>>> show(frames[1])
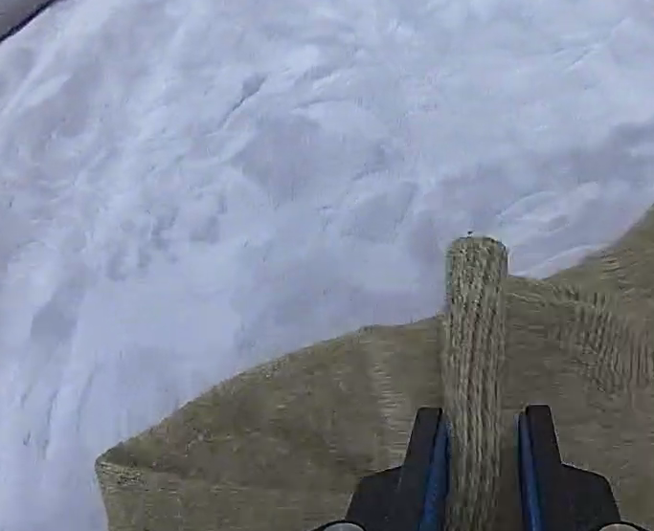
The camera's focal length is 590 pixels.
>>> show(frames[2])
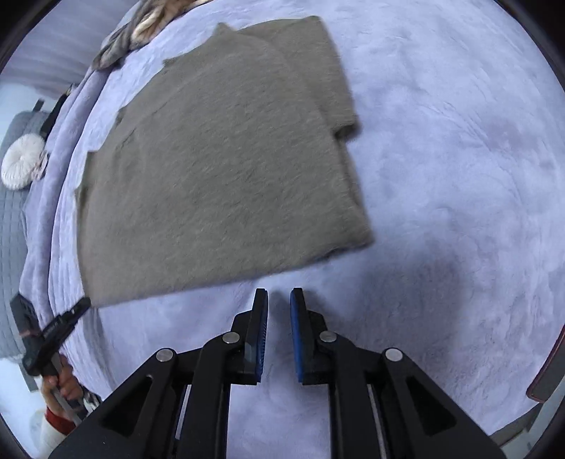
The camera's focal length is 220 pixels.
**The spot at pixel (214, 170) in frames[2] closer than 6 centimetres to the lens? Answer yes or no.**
No.

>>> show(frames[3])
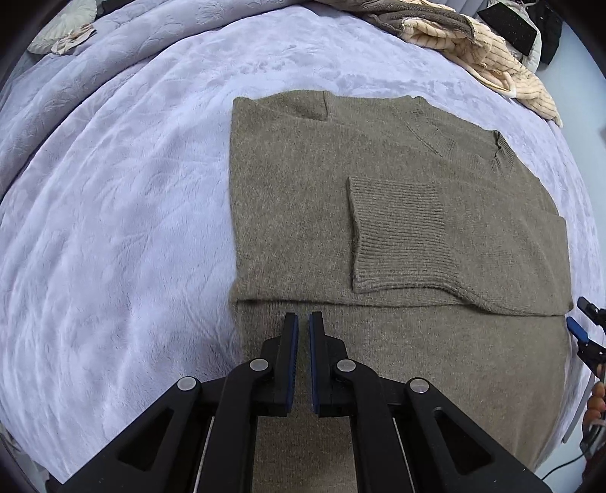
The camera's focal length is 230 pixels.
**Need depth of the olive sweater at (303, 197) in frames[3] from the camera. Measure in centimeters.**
15.0 centimetres.

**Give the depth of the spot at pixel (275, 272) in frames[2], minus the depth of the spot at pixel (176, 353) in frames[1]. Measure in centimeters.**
-4.8 centimetres.

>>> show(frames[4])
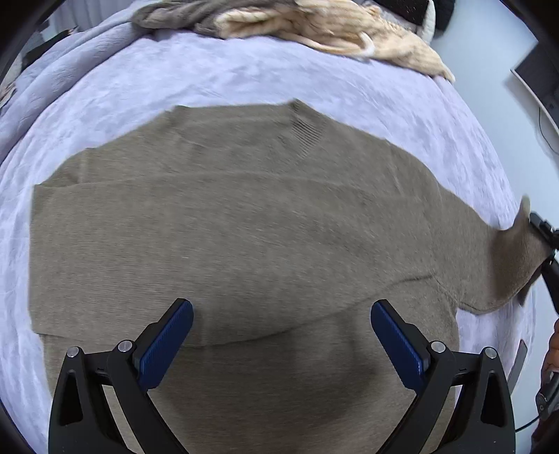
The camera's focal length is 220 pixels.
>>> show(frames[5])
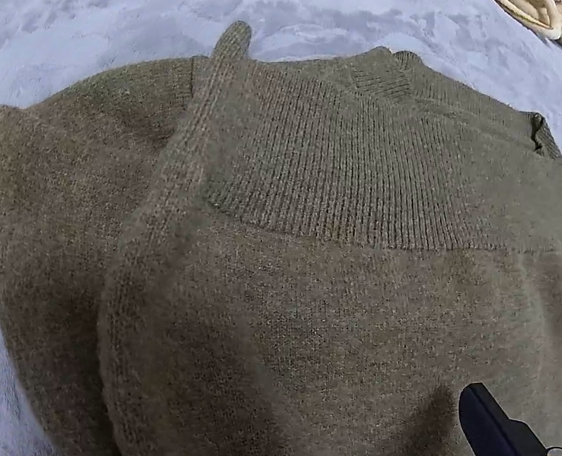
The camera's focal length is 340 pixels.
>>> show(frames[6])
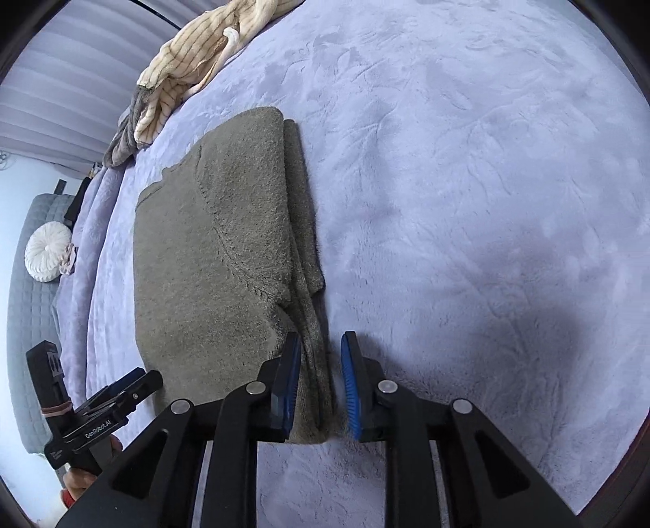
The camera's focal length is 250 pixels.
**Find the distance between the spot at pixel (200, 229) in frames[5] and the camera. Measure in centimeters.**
10.7 centimetres.

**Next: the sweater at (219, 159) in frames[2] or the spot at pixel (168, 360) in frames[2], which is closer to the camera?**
The spot at pixel (168, 360) in frames[2].

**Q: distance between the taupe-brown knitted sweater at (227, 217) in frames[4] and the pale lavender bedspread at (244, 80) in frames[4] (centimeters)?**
16.9 centimetres.

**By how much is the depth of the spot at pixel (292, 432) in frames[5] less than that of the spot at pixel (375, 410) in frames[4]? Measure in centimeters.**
3.6 centimetres.

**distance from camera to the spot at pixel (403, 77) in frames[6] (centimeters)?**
12.9 centimetres.

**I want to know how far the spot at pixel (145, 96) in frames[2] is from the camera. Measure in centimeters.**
20.4 centimetres.

